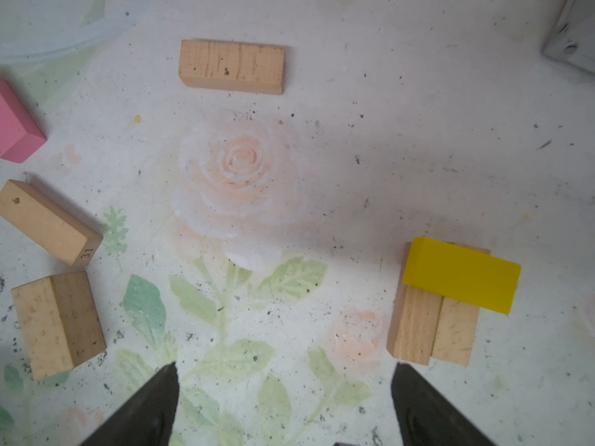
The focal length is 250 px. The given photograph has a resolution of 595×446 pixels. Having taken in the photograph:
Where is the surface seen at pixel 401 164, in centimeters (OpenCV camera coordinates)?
(7.6, -3.9, 19.0)

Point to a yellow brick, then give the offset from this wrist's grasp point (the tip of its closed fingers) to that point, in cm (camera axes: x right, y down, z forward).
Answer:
(463, 274), offset (10.7, -2.5, 6.5)

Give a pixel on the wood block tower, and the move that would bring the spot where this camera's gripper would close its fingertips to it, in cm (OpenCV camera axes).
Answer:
(414, 324), offset (8.4, 0.9, 7.8)

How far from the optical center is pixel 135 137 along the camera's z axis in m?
0.192

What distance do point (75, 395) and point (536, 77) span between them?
1.347 feet

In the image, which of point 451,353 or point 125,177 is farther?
point 125,177

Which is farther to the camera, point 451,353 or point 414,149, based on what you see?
point 414,149

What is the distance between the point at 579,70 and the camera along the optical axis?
19.4 centimetres

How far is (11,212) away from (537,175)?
383 mm

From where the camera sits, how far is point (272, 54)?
18.0 centimetres

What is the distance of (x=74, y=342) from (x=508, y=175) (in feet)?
1.061

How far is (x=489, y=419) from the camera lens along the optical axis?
0.589 feet

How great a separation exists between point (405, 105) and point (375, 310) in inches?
5.63

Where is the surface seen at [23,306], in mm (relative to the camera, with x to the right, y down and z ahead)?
(-183, 52, 156)

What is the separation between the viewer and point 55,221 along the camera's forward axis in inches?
6.82

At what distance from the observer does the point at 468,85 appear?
19.4cm

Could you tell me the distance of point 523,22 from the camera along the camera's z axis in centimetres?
19.7

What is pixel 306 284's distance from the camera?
0.185 m
